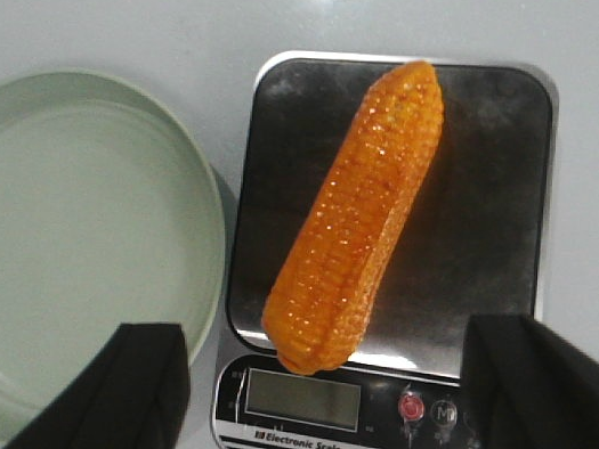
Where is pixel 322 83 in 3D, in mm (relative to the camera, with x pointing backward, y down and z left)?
(-268, -68, -11)

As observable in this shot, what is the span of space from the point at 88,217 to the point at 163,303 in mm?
67

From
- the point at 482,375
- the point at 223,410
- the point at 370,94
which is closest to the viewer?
the point at 482,375

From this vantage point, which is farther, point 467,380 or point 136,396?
point 467,380

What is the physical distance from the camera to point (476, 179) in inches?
9.88

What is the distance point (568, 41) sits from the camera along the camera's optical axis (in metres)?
0.284

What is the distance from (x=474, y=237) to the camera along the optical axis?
9.82 inches

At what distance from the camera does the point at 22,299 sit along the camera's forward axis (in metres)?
0.325

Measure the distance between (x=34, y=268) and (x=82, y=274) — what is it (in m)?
0.030

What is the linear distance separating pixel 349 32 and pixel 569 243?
0.522 feet

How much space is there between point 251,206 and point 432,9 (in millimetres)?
146

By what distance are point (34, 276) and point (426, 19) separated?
260 mm

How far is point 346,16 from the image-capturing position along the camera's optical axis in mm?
308

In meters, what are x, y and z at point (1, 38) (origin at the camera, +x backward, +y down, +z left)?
(-0.353, -0.116, 0.185)

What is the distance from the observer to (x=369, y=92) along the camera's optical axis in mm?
234

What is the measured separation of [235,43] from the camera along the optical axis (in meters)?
0.319

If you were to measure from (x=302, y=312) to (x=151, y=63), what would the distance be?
0.622 feet

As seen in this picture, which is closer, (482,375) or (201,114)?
(482,375)

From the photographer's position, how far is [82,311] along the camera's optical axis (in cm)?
31.7

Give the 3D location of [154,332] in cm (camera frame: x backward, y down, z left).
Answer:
(-10.7, 2.0, 2.7)

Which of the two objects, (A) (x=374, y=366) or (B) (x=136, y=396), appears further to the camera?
(A) (x=374, y=366)

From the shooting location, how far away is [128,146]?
31.8cm

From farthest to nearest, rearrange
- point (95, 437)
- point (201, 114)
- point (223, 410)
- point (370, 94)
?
point (201, 114)
point (223, 410)
point (370, 94)
point (95, 437)
